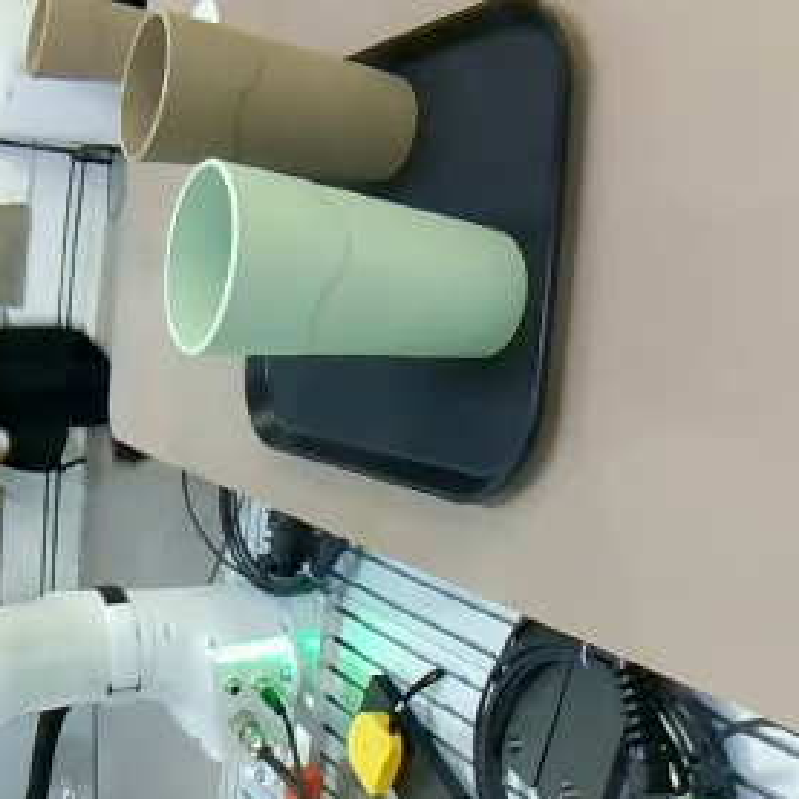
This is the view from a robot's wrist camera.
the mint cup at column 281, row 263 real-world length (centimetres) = 17.2
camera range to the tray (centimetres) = 56.3
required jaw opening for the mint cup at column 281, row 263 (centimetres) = 7.2
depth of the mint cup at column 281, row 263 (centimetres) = 42.0
